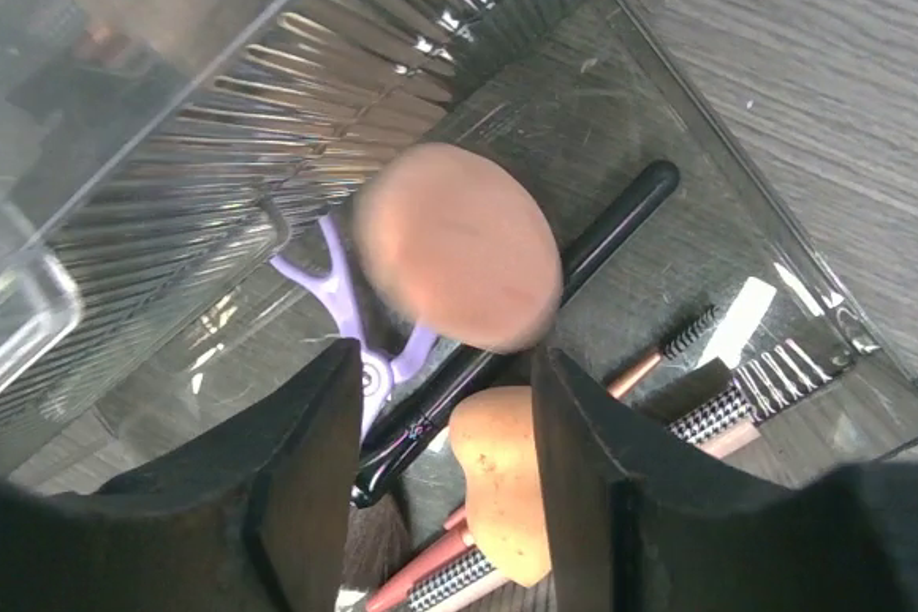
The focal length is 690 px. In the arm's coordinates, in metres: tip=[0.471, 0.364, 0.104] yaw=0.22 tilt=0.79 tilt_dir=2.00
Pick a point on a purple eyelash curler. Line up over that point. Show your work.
Purple eyelash curler: pixel (330, 287)
Going straight down, the gripper lands at: (475, 331)
Gap right in the picture ≈ -0.051 m
Gap up in the picture ≈ 0.008 m
Picture right, in the arm's axes = (cos(yaw), sin(yaw)) = (cos(0.22), sin(0.22)) = (0.976, 0.218)
Picture up, in the arm's axes = (-sin(yaw), cos(yaw)) = (-0.218, 0.976)
Move = gap right × picture right + gap up × picture up = -0.051 × (0.976, 0.218) + 0.008 × (-0.218, 0.976) = (-0.052, -0.003) m
Target = tip + move = (0.471, 0.364) + (-0.052, -0.003) = (0.419, 0.361) m
Length of the move = √((-0.052)² + (-0.003)²) = 0.052 m
Lined up before moving (within 0.02 m)? 0.052 ≥ 0.02, so no
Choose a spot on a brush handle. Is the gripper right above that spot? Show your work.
Brush handle: pixel (404, 432)
Going straight down, the gripper lands at: (475, 331)
Gap right in the picture ≈ -0.029 m
Gap up in the picture ≈ -0.040 m
Picture right, in the arm's axes = (cos(yaw), sin(yaw)) = (cos(0.22), sin(0.22)) = (0.976, 0.218)
Picture up, in the arm's axes = (-sin(yaw), cos(yaw)) = (-0.218, 0.976)
Move = gap right × picture right + gap up × picture up = -0.029 × (0.976, 0.218) + (-0.040) × (-0.218, 0.976) = (-0.020, -0.045) m
Target = tip + move = (0.471, 0.364) + (-0.020, -0.045) = (0.451, 0.319) m
Length of the move = √((-0.020)² + (-0.045)²) = 0.049 m
Lined up (within 0.02 m)? 0.049 ≥ 0.02, so no
